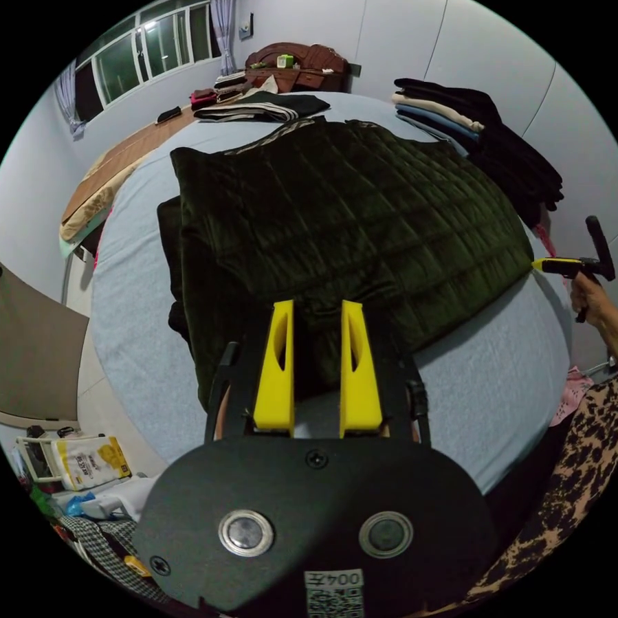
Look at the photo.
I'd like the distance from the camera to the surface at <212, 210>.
8.6 in
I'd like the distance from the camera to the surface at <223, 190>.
9.5 in
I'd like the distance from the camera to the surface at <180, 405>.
7.0 in
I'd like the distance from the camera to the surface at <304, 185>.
9.7 in
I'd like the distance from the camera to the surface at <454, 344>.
8.3 in
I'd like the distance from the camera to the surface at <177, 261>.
7.9 in
